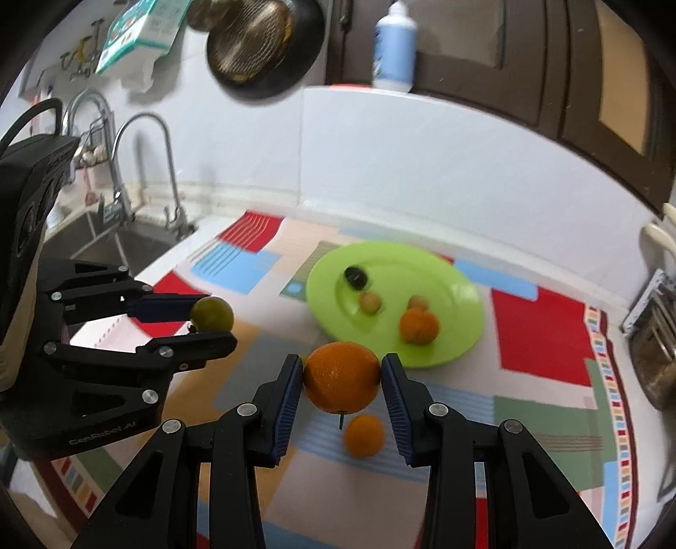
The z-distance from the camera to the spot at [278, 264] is 356mm.
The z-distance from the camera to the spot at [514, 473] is 44mm.
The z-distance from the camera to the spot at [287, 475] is 156mm.
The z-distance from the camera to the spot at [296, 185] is 411mm.
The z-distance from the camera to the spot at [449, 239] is 370mm.
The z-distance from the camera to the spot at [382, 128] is 312mm.
